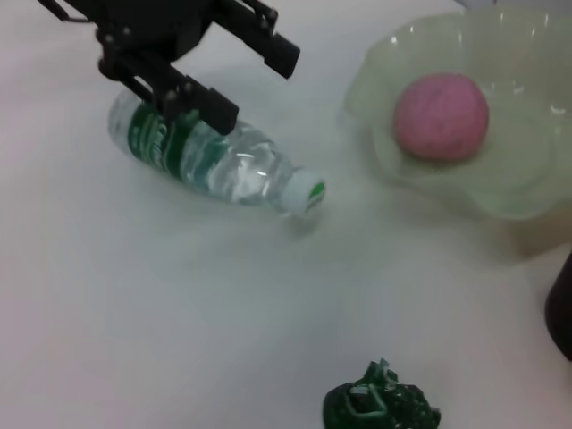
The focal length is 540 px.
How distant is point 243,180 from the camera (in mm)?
367

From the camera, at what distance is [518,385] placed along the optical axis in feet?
0.990

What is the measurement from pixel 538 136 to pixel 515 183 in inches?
2.10

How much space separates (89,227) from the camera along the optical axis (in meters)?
0.404

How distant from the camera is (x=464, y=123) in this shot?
1.221ft

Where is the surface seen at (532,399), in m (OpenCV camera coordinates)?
(0.130, 0.100, 0.296)

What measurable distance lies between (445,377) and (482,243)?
0.100 metres

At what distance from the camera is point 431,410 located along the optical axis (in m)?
0.257

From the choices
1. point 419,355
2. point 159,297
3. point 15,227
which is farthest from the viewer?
point 15,227

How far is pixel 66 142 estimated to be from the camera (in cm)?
46.8

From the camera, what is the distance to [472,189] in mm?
390

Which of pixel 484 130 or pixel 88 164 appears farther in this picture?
pixel 88 164

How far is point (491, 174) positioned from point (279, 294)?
179 millimetres

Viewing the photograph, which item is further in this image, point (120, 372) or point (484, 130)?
point (484, 130)

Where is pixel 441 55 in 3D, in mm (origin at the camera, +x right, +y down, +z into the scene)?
(120, -129, 441)

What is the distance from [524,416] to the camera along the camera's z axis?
0.292 metres

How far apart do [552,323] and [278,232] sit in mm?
181

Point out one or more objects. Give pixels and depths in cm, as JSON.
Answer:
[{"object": "bottle", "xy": [214, 162], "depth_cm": 36.7}]
